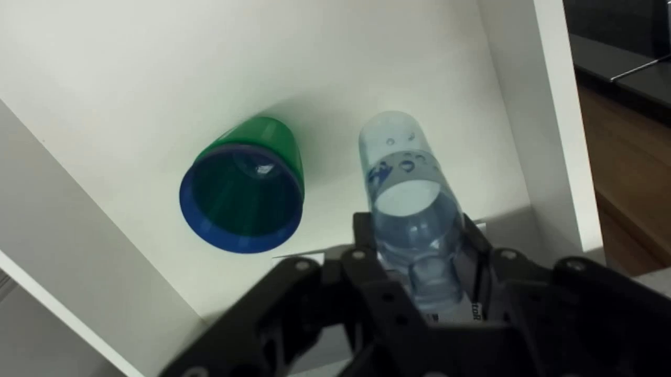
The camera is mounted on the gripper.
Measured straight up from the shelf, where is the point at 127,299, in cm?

roughly 4.9 cm

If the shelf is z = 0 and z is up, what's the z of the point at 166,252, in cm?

roughly 0.0 cm

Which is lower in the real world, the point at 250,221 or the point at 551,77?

the point at 250,221

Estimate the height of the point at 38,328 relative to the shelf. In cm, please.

roughly 4.5 cm

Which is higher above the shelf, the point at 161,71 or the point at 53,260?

the point at 53,260

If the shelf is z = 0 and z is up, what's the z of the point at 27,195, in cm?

roughly 4.7 cm

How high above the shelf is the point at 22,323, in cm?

roughly 5.0 cm

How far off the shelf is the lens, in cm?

roughly 30.5 cm

